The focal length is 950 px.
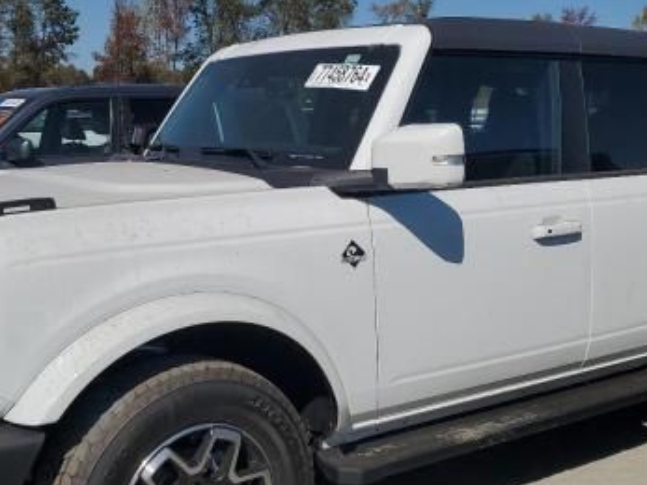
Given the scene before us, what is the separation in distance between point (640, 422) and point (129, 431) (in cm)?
353

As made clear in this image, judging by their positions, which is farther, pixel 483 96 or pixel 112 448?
pixel 483 96

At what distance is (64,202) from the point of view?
302 cm

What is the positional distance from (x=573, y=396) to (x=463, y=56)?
1.51 meters

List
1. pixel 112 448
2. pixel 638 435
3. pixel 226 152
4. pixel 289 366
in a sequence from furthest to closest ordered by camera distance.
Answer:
pixel 638 435
pixel 226 152
pixel 289 366
pixel 112 448

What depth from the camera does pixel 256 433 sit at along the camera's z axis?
9.97 feet

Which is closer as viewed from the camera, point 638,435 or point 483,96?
point 483,96

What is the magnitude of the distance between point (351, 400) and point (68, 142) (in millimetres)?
5940

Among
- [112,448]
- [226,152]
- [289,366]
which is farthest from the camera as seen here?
[226,152]

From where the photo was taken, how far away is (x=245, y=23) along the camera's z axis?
137 feet

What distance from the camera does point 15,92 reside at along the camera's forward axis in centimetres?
883

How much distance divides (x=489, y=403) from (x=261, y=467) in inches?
46.5

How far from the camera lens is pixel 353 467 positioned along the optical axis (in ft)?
10.6

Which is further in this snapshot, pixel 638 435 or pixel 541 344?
pixel 638 435

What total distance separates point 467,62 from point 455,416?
1.44 metres

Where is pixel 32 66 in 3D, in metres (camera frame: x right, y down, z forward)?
(-12.76, -7.71, 41.69)

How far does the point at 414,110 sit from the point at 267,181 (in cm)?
70

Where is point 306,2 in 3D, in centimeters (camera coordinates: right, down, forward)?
(-73, -1001, 4052)

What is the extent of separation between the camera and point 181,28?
1707 inches

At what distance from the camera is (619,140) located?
4446 millimetres

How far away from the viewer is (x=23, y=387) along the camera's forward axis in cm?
267

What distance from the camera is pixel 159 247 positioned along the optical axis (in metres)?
2.90

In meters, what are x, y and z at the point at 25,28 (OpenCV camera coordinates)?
(-13.33, -9.51, 42.55)
